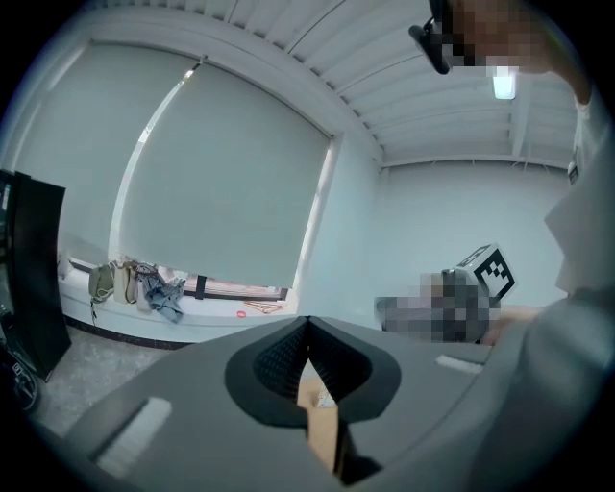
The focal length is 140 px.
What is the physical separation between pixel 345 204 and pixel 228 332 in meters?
1.819

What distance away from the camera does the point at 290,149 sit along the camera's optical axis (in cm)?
135.2

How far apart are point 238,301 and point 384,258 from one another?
1.926m

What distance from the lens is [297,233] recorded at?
5.091 ft

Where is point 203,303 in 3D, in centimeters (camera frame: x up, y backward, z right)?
(-50.8, -105.2, -91.2)

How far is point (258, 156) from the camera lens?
3.888 feet

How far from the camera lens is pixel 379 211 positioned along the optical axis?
2.109 meters

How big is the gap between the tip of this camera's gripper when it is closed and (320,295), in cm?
164.0

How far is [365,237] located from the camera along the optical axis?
2059mm

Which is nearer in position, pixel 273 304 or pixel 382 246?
pixel 273 304

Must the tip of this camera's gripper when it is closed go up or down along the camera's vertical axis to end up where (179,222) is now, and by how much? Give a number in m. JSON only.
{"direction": "up", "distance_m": 0.231}

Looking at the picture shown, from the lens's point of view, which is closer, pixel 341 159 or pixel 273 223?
pixel 273 223

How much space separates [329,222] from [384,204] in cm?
114.9

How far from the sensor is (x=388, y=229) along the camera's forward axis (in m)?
1.958

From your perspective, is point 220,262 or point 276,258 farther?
point 276,258

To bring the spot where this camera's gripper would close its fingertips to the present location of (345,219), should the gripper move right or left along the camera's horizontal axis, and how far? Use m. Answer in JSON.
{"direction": "right", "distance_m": 0.458}

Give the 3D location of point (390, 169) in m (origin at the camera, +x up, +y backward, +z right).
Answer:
(1.284, -2.092, 1.404)

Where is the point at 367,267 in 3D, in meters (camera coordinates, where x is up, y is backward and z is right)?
(-0.338, -2.064, 0.898)

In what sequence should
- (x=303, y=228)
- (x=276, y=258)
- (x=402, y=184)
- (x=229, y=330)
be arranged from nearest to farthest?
1. (x=229, y=330)
2. (x=276, y=258)
3. (x=303, y=228)
4. (x=402, y=184)

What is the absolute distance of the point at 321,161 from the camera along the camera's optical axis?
1.609m

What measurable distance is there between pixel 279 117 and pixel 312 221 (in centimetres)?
119.3

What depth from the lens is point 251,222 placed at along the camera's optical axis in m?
1.249

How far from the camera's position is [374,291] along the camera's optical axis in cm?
190.0

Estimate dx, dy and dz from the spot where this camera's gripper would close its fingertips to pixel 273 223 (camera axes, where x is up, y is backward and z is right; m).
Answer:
(0.265, -1.263, -0.341)

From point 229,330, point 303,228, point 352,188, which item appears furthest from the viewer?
point 352,188

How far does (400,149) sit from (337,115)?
118.9cm

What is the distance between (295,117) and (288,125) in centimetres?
16.2
